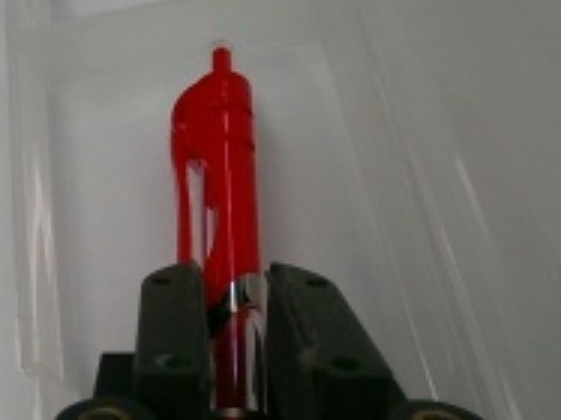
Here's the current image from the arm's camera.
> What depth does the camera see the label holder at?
I don't see any label holder in this image.
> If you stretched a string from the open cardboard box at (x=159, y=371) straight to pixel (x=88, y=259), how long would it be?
There isn't an open cardboard box in this view.
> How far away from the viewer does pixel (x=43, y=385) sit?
12.1 cm
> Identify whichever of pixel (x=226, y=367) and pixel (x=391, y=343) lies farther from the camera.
Pixel (x=391, y=343)
